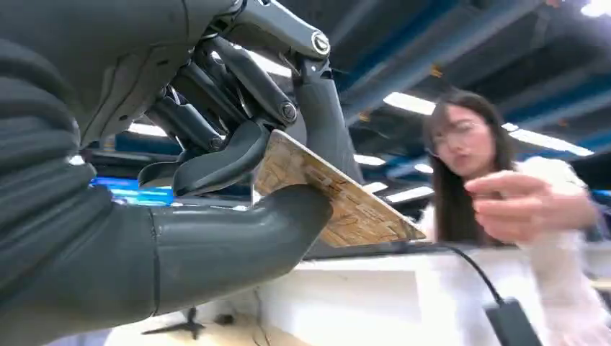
What's the camera's distance to the surface at (176,329) (millimeters)? Answer in a sentence. -> The camera is 988 mm from the surface at (176,329).
I'd like to know the distance between the surface at (211,310) and the surface at (176,322). Give it in millimeters. Tell me briefly. -> approx 128 mm
From the camera, how far is the surface at (176,322) (millimeters)? Tell me briefly. -> 1027 mm from the camera.
